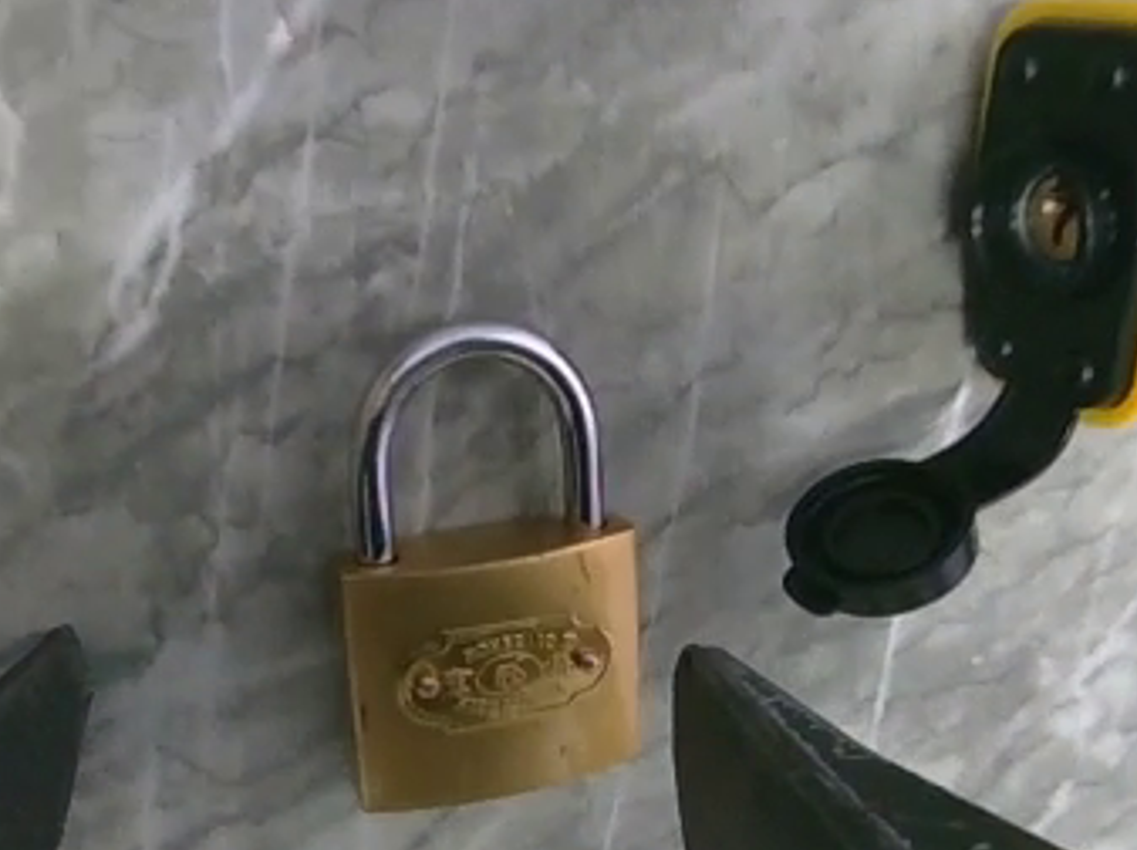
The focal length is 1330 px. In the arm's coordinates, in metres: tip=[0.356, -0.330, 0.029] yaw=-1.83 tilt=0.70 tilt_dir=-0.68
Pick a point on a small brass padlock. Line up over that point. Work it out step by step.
Small brass padlock: at (487, 635)
Spot straight below the gripper: (361, 650)
Offset right in the picture ~ 0.015 m
Offset up in the picture ~ 0.001 m
Picture right, in the arm's axes = (cos(yaw), sin(yaw)) = (cos(-1.83), sin(-1.83)) = (-0.256, -0.967)
Picture up, in the arm's axes = (-sin(yaw), cos(yaw)) = (0.967, -0.256)
Move = offset right * picture right + offset up * picture up = 0.015 * (-0.256, -0.967) + 0.001 * (0.967, -0.256) = (-0.003, -0.015) m
New position = tip + move = (0.356, -0.330) + (-0.003, -0.015) = (0.353, -0.345) m
Length of the move = sqrt((-0.003)**2 + (-0.015)**2) = 0.015 m
Lined up to begin with (within 0.02 m)? 0.015 < 0.02, so yes
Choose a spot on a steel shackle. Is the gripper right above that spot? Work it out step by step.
Steel shackle: at (504, 342)
Spot straight below the gripper: (361, 650)
Offset right in the picture ~ 0.019 m
Offset up in the picture ~ 0.034 m
Picture right, in the arm's axes = (cos(yaw), sin(yaw)) = (cos(-1.83), sin(-1.83)) = (-0.256, -0.967)
Picture up, in the arm's axes = (-sin(yaw), cos(yaw)) = (0.967, -0.256)
Move = offset right * picture right + offset up * picture up = 0.019 * (-0.256, -0.967) + 0.034 * (0.967, -0.256) = (0.028, -0.027) m
New position = tip + move = (0.356, -0.330) + (0.028, -0.027) = (0.384, -0.357) m
Length of the move = sqrt(0.028**2 + (-0.027)**2) = 0.039 m
Lined up (within 0.02 m)? 0.039 >= 0.02, so no
